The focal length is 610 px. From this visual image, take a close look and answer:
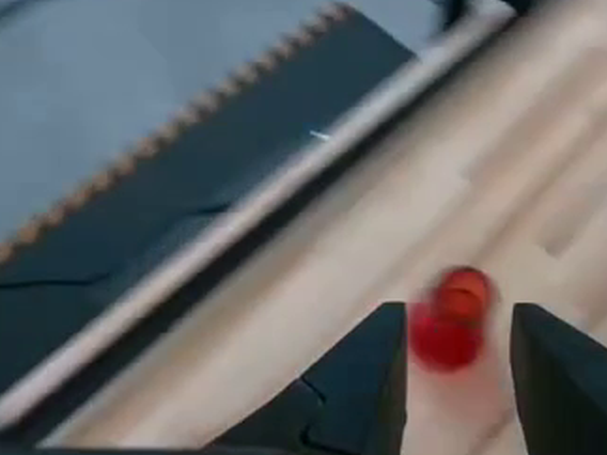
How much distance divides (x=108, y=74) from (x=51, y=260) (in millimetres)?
546

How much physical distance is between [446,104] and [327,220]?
170 millimetres

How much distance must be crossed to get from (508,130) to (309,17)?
132.1cm

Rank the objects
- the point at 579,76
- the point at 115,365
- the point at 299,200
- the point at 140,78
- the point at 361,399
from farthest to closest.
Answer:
the point at 140,78, the point at 579,76, the point at 299,200, the point at 115,365, the point at 361,399

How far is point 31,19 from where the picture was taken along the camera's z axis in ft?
5.944

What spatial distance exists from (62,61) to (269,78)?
21.78 inches

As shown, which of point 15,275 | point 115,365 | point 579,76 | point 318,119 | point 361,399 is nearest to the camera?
point 361,399

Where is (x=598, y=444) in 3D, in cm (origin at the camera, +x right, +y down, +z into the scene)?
(3.4, 2.5, 6.5)

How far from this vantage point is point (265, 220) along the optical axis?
20.96 inches

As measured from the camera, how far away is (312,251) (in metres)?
0.525

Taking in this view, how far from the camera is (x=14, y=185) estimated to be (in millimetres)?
1582

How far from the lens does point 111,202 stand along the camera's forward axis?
1.512 metres

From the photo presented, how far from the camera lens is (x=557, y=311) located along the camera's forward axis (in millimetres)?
488

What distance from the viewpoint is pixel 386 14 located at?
1.763 metres

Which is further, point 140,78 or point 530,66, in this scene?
point 140,78

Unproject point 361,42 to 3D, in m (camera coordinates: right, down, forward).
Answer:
(0.164, -0.511, 1.675)

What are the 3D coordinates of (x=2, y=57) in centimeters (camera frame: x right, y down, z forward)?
(-77.8, -44.9, 175.6)

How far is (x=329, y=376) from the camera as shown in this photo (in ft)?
0.246

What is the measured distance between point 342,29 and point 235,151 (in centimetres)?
48.2

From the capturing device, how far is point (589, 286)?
49.4 cm

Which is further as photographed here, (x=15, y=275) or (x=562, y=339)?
(x=15, y=275)

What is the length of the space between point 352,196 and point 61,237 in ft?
3.616

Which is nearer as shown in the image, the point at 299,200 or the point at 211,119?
the point at 299,200
